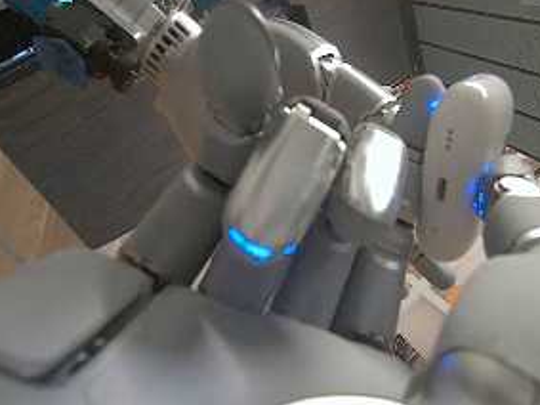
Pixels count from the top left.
What's the range from the camera to the spot at (128,191)? around 2.14 m
What's the range from the camera to the spot at (134,104)? around 2.01 m
What's the range from the camera to the spot at (474,52)? around 1.87 m
What's the range from the camera to the spot at (355,54)? around 2.22 m
